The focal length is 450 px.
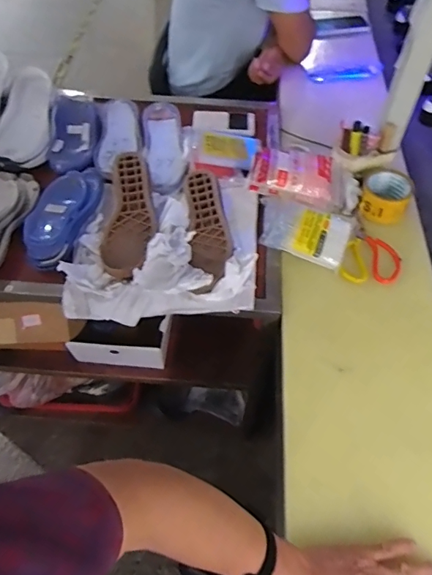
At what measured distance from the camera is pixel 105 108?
1.016m

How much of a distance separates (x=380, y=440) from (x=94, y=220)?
605mm

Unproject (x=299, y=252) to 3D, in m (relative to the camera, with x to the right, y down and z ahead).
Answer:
(0.146, -0.062, 0.792)

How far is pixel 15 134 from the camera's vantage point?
924mm

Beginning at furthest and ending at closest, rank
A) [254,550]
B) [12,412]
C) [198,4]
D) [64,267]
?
[12,412] > [198,4] > [64,267] > [254,550]

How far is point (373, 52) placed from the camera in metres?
1.264

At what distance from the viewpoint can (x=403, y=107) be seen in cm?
80.5

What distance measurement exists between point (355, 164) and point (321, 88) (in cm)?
35.9

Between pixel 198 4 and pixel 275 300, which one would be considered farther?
pixel 198 4

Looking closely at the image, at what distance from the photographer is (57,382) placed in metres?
1.157

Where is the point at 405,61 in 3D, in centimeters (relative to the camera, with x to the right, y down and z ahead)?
(31.2, -37.4, 74.4)

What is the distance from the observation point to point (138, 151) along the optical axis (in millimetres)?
942

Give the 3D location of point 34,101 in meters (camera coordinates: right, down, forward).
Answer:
(-0.385, -0.395, 0.955)

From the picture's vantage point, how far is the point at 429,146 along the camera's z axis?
1.081 meters

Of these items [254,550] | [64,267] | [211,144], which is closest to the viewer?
[254,550]

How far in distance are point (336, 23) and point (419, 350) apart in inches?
41.87

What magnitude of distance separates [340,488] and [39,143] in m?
0.846

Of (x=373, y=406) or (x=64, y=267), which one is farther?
(x=64, y=267)

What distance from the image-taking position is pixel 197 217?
0.827 m

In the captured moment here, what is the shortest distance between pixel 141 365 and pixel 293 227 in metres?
0.452

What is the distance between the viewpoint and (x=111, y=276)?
760mm

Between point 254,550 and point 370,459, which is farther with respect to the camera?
point 370,459

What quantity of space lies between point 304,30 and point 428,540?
3.724 ft
